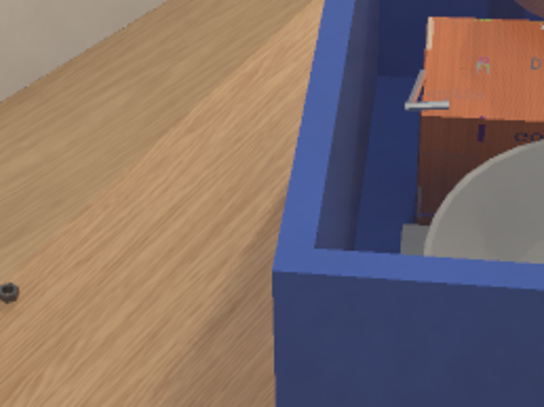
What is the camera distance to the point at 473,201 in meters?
0.65

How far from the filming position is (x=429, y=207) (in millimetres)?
745

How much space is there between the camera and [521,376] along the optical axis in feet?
1.66

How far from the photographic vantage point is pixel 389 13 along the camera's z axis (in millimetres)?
846

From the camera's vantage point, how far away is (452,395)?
0.52 m

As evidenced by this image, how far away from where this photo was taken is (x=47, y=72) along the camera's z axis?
2.15 m

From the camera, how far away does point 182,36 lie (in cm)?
223.1

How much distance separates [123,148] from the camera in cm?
201.1

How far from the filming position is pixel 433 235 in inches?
24.83
